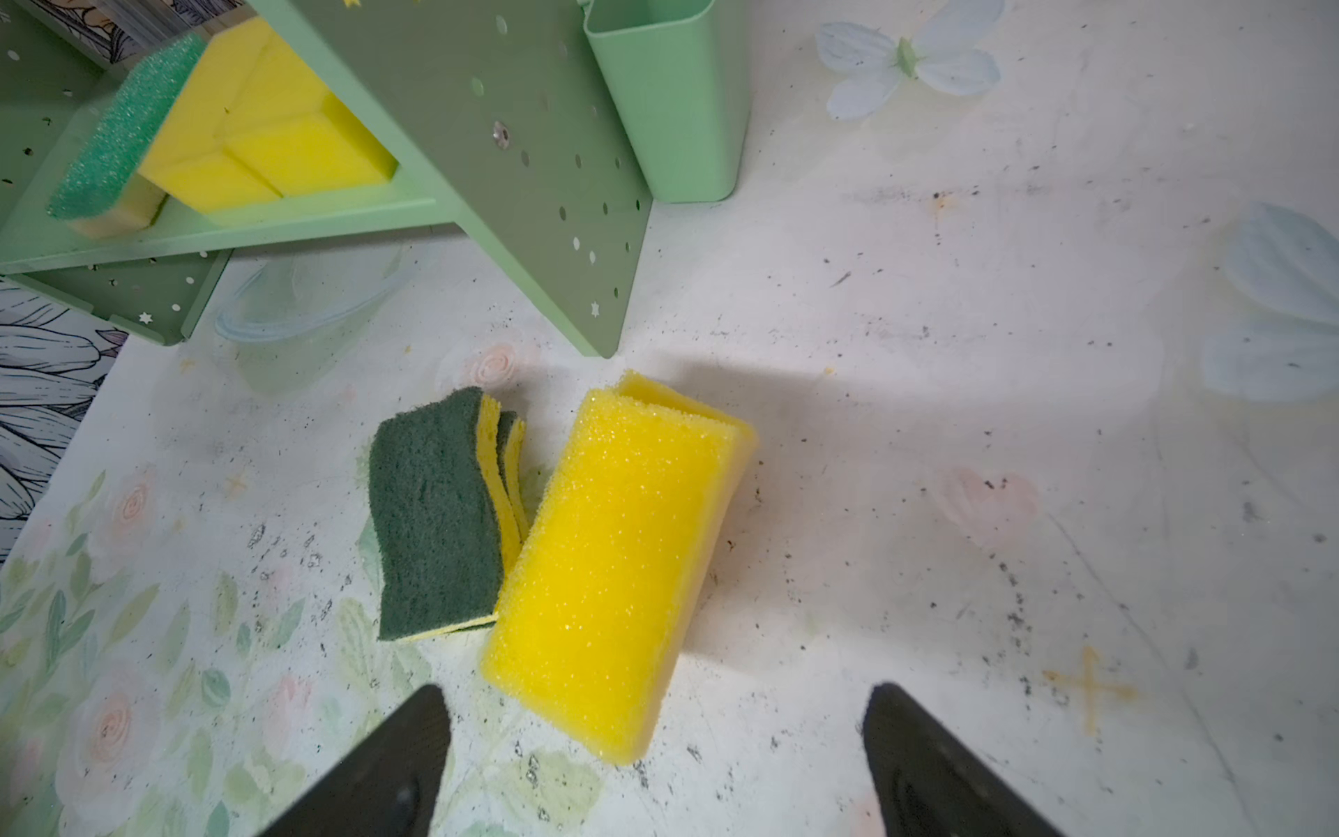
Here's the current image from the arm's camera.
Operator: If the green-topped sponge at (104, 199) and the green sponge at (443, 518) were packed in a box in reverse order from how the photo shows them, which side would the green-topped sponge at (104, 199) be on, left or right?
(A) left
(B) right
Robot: B
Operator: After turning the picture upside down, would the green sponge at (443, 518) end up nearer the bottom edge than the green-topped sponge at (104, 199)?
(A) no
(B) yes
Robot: A
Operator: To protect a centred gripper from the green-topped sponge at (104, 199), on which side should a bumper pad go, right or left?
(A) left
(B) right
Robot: A
